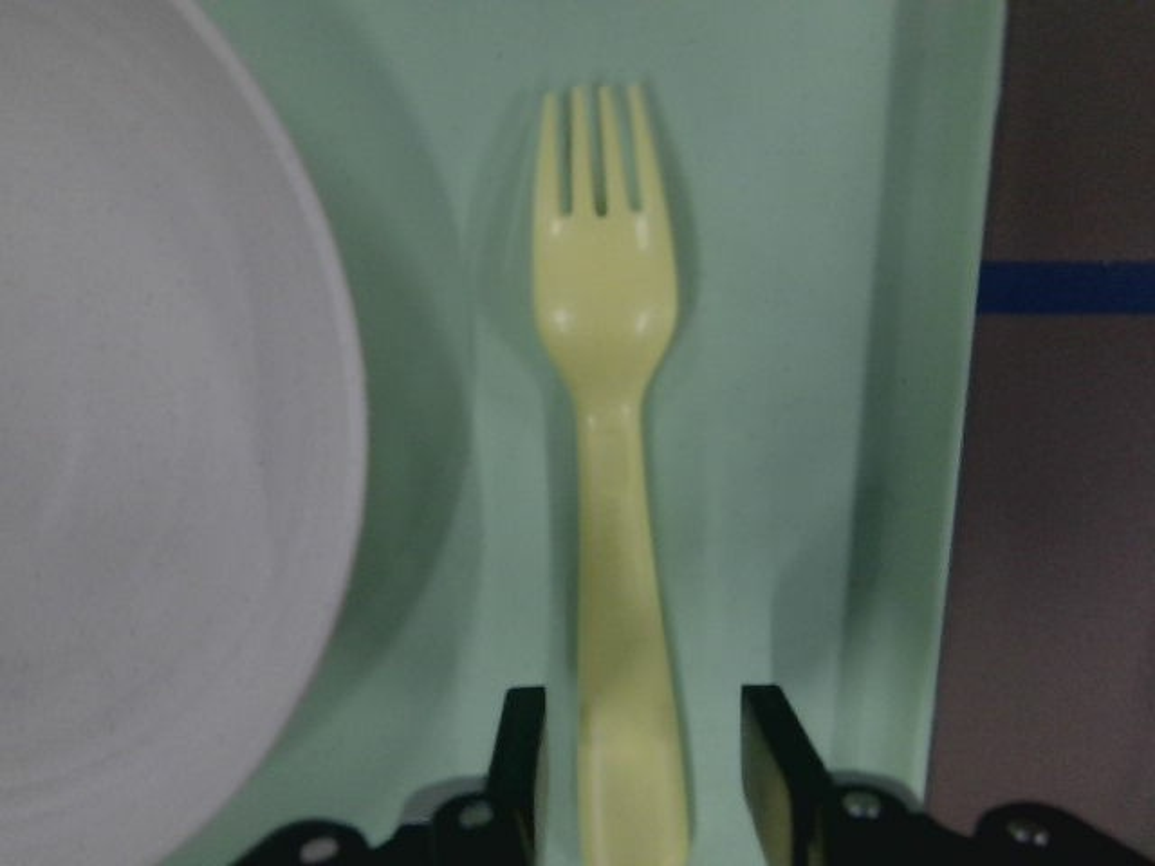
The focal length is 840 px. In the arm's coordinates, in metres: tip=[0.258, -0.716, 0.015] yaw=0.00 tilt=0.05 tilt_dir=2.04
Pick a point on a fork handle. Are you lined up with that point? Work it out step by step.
Fork handle: pixel (632, 771)
Spot straight below the gripper: (642, 723)
Error right in the image ≈ -0.002 m
Error up in the image ≈ -0.010 m
Image right, in the arm's axes = (cos(yaw), sin(yaw)) = (cos(0.00), sin(0.00)) = (1.000, 0.000)
Image up, in the arm's axes = (-sin(yaw), cos(yaw)) = (0.000, 1.000)
Move = error right × image right + error up × image up = -0.002 × (1.000, 0.000) + (-0.010) × (0.000, 1.000) = (-0.002, -0.010) m
Target = tip + move = (0.258, -0.716) + (-0.002, -0.010) = (0.256, -0.726) m
Distance to move = √((-0.002)² + (-0.010)²) = 0.010 m
Lined up (within 0.02 m)? 0.010 < 0.02, so yes
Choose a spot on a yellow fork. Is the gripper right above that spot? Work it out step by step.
Yellow fork: pixel (603, 260)
Spot straight below the gripper: (642, 723)
Error right in the image ≈ -0.005 m
Error up in the image ≈ 0.091 m
Image right, in the arm's axes = (cos(yaw), sin(yaw)) = (cos(0.00), sin(0.00)) = (1.000, 0.000)
Image up, in the arm's axes = (-sin(yaw), cos(yaw)) = (0.000, 1.000)
Move = error right × image right + error up × image up = -0.005 × (1.000, 0.000) + 0.091 × (0.000, 1.000) = (-0.005, 0.091) m
Target = tip + move = (0.258, -0.716) + (-0.005, 0.091) = (0.253, -0.625) m
Distance to move = √((-0.005)² + 0.091²) = 0.091 m
Lined up (within 0.02 m)? 0.091 ≥ 0.02, so no
